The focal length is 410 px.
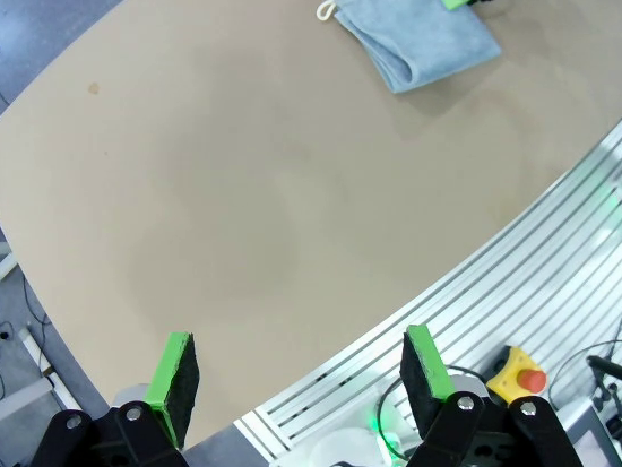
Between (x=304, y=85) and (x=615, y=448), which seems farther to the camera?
(x=615, y=448)

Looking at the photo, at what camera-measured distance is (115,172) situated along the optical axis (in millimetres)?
511

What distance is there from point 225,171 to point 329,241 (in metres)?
0.16

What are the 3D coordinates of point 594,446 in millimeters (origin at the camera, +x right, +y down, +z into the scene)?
(544, 405, 575)

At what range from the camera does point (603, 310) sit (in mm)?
635

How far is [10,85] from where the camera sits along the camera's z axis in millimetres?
1404

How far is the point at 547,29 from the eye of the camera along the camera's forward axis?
498 mm

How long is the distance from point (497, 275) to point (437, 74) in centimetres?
34.6

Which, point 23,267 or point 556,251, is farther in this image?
point 556,251

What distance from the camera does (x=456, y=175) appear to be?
50.3 cm

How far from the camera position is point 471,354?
2.103 ft

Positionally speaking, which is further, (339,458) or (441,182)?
(339,458)

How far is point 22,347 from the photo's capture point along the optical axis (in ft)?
4.65

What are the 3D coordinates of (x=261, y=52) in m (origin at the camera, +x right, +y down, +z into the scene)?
(-0.064, -0.239, 0.506)

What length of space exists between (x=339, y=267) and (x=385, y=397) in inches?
10.73

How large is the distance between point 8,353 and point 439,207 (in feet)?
6.06

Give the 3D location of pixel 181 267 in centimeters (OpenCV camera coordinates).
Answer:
(-16.6, 4.4, 51.0)

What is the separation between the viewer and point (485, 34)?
48.7cm

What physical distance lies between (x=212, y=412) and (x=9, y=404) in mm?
1145

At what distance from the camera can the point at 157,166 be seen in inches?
20.06

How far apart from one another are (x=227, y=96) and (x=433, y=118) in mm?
268
